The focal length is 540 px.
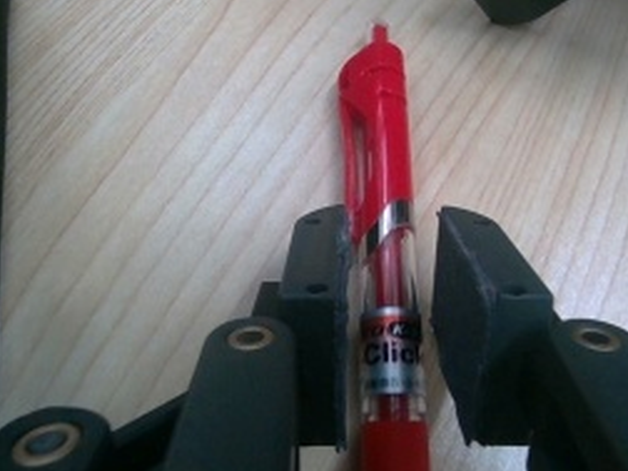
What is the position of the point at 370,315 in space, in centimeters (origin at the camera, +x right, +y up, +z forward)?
(0.9, -1.3, 9.0)

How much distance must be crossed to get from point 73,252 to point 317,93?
0.221 feet

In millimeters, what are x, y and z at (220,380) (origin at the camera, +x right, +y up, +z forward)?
(-11, -17, 62)

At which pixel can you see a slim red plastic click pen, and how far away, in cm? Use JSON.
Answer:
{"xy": [380, 173], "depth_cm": 9.9}

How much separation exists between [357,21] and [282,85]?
30mm

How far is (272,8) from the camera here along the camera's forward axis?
5.85 inches

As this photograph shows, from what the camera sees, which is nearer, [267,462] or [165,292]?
[267,462]

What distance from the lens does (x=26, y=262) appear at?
117mm

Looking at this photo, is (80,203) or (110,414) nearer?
(110,414)

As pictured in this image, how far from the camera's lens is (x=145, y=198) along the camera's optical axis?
4.83 inches

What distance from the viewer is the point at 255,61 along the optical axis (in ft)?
0.460

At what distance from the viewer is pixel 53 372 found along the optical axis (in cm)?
10.6

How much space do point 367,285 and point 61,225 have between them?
0.070 m

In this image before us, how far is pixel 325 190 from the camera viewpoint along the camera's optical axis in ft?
0.401

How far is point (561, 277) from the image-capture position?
11.2 centimetres

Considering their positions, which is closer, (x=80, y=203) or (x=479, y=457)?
(x=479, y=457)

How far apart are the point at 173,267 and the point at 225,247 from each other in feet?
0.038

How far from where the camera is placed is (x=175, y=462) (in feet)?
0.171
